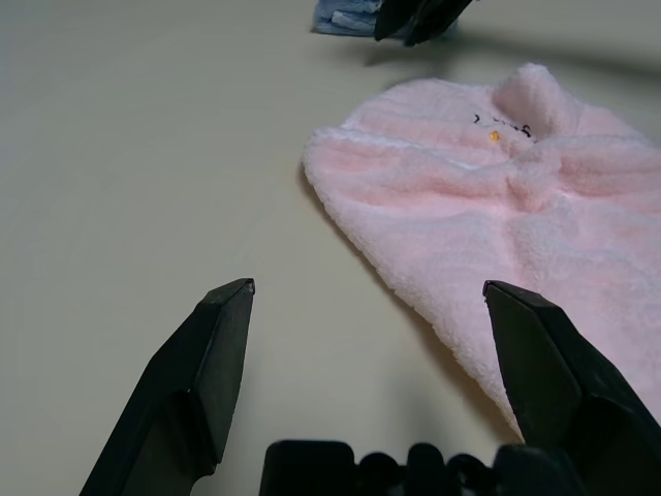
Give me the depth of the point at column 448, row 362. [cm] A rough figure will do.
approx. 19cm
Is the point at column 563, row 435 or the point at column 25, row 199 the nearer one?
the point at column 563, row 435
The point at column 394, row 99 is less than 79cm from camera, true?
yes
What's the 3D distance the point at column 25, row 199 to the point at column 394, row 99? [cm] A rough figure will do.
approx. 29cm
